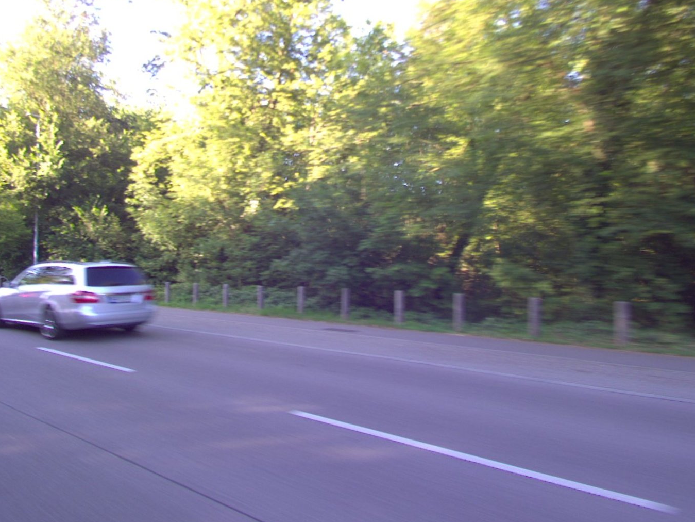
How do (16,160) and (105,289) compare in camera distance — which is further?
(16,160)

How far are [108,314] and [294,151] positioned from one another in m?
17.2

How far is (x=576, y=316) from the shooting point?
13.1 metres

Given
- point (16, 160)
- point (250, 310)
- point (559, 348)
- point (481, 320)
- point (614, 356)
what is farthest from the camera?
point (16, 160)

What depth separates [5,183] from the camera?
23.4 meters

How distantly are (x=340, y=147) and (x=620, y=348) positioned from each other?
1250cm

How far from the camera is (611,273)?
12.3 metres

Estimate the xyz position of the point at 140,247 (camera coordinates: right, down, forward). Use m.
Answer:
(-9.10, -0.56, 21.76)

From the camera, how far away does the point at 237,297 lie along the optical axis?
1739cm

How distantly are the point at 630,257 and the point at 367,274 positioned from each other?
6325 millimetres

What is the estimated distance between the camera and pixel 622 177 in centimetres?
1233

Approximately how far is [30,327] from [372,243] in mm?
8398

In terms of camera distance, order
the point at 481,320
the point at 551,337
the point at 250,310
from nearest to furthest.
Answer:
the point at 551,337, the point at 481,320, the point at 250,310

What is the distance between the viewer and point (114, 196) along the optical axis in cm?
3051

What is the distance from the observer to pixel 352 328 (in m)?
12.7

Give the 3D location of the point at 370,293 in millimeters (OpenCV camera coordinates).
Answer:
(649, 925, 15418)

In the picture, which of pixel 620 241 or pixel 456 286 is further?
pixel 456 286

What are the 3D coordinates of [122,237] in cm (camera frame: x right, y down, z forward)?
(-1019, -105, 2235)

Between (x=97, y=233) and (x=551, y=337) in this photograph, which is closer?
(x=551, y=337)

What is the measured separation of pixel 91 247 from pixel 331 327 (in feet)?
46.9

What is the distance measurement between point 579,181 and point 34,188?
22323 millimetres

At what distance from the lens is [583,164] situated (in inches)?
508

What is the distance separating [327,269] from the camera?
1475 cm
